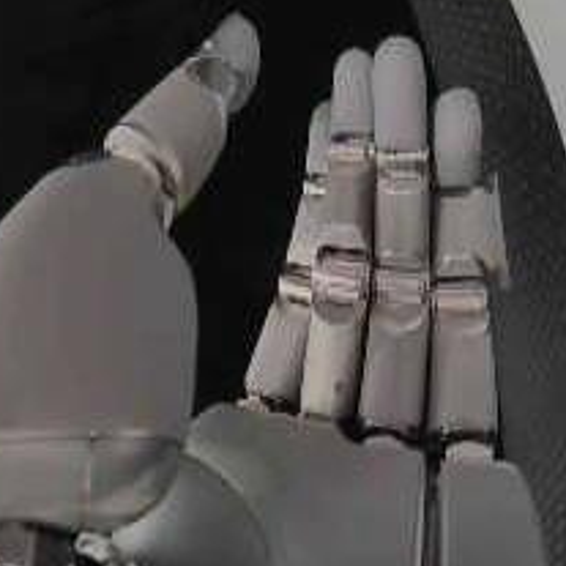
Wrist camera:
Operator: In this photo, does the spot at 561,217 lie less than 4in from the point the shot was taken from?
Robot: nope
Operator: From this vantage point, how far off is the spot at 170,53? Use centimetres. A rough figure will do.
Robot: 75cm or so.
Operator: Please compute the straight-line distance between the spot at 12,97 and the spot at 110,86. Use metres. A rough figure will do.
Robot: The distance is about 0.33m.
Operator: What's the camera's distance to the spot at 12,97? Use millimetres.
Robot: About 782mm.
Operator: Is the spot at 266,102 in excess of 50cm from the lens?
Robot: yep
